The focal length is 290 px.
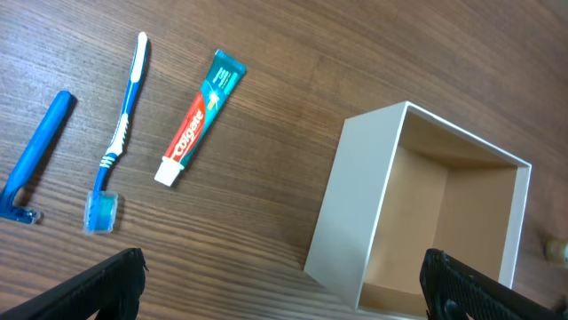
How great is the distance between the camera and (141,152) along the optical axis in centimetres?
27.1

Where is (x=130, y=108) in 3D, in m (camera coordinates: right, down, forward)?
(-0.141, -0.047, 0.262)

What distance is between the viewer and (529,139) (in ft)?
1.564

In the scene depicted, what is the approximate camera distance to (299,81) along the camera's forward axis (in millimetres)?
332

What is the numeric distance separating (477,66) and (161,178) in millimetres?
475

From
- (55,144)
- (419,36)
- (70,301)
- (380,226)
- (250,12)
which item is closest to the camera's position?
(70,301)

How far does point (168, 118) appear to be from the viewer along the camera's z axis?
28.1 centimetres

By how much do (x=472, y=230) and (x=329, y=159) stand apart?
19.6cm

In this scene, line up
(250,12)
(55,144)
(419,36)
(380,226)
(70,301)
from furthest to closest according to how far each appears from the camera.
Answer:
(419,36)
(380,226)
(250,12)
(55,144)
(70,301)

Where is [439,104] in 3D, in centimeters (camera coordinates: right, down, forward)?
(22.2, -8.1, 40.9)

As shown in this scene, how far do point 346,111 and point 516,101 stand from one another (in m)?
0.330

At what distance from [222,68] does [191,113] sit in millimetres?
59

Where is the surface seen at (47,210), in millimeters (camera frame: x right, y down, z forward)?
(-203, 42, 244)

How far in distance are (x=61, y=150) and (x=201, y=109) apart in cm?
12.4

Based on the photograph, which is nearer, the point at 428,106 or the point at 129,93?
the point at 129,93

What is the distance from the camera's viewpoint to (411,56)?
0.394 meters

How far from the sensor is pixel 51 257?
0.799ft

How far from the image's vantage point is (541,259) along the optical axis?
475 mm

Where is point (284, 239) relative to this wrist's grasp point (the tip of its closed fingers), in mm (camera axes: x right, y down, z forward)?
(1, 53, 222)

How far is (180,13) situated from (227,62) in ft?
0.219

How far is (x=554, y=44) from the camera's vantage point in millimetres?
509

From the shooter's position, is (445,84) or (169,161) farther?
(445,84)

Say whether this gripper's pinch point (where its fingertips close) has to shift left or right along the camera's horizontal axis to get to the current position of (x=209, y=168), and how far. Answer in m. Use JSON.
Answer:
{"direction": "left", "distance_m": 0.076}

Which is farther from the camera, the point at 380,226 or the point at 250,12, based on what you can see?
the point at 380,226

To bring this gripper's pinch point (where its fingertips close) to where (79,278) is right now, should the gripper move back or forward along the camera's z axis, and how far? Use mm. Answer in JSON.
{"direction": "back", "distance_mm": 25}

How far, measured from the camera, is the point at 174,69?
28.5 cm

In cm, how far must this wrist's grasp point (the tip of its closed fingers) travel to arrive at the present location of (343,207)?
20.4
